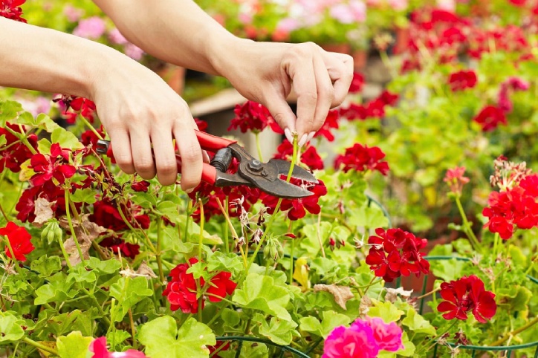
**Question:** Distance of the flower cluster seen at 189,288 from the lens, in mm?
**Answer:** roughly 978 millimeters

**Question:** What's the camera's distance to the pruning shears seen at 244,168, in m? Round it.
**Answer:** roughly 0.99 meters

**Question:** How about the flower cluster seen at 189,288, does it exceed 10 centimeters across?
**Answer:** no

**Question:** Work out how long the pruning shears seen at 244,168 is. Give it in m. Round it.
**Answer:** roughly 0.20 meters

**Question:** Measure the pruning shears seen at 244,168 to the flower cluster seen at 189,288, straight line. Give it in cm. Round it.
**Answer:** roughly 12 centimeters

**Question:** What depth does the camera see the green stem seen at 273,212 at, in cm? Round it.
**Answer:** roughly 102 centimeters

